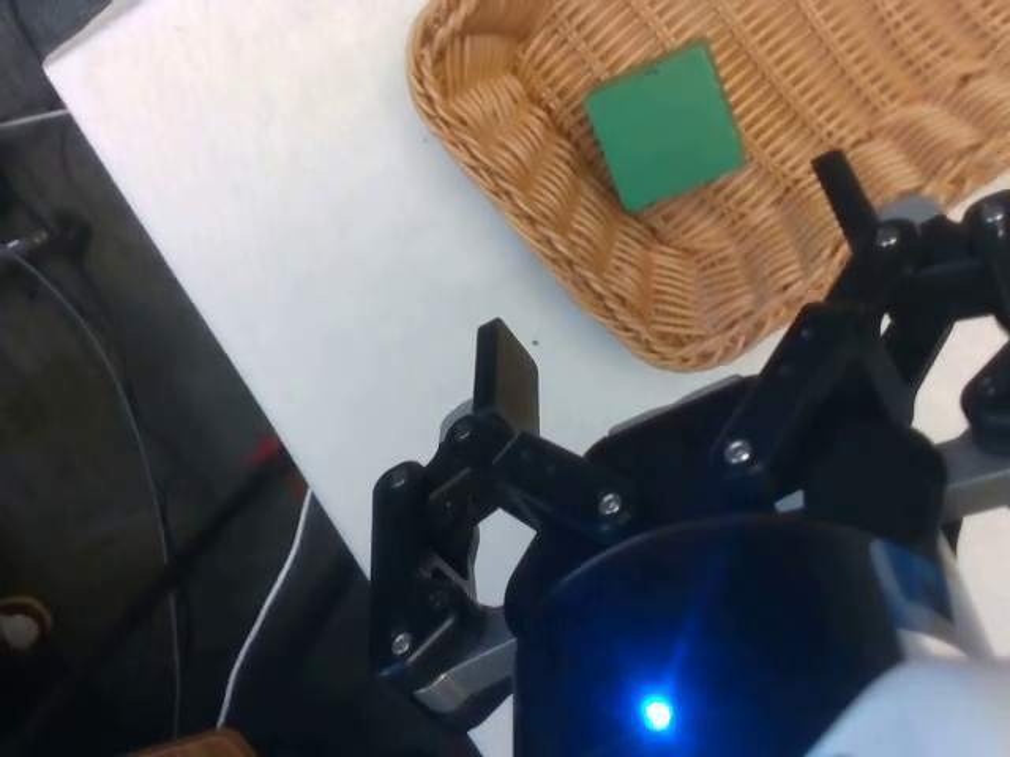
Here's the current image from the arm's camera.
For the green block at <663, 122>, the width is 5 cm.
